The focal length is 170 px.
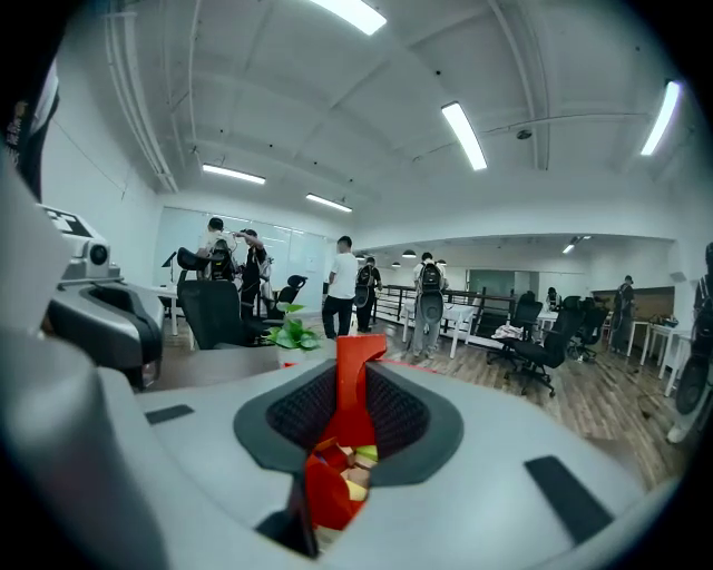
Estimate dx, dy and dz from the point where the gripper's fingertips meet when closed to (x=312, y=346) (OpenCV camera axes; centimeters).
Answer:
(-12.5, 15.7, 38.3)

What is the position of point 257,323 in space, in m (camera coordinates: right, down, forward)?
(-1.168, 0.534, 1.817)

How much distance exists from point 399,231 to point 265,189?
3.73 metres

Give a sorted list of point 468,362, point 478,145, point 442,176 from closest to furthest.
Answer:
point 478,145 → point 468,362 → point 442,176

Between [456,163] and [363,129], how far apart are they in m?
1.86

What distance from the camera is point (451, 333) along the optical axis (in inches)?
124.33

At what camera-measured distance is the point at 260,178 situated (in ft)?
8.70

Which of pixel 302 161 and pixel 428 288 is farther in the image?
pixel 302 161

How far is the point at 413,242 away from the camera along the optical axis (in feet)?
13.01

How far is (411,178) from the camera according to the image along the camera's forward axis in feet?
11.41

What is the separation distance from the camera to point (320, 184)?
4049 millimetres

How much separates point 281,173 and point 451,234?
420.3cm

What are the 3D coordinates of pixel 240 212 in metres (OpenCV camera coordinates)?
(-2.834, -1.653, 3.499)

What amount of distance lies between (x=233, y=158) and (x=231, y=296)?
3673 millimetres

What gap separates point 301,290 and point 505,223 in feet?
16.36

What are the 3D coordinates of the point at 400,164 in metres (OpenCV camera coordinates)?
(0.961, -2.439, 3.087)

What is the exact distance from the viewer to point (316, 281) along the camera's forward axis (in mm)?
4906

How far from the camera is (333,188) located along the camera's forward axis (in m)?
4.22

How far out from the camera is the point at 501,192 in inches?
93.31

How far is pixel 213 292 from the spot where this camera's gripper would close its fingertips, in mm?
1242

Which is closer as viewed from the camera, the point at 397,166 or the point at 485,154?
the point at 485,154

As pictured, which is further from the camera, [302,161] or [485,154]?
[302,161]

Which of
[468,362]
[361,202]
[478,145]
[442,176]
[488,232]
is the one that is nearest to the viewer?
[478,145]

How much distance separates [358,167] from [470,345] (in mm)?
4403

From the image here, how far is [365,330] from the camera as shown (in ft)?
11.71

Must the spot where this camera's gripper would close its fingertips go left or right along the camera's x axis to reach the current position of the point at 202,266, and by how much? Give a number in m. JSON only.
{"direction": "left", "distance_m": 1.040}

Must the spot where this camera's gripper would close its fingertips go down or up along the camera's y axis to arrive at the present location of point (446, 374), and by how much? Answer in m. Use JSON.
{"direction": "down", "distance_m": 1.115}
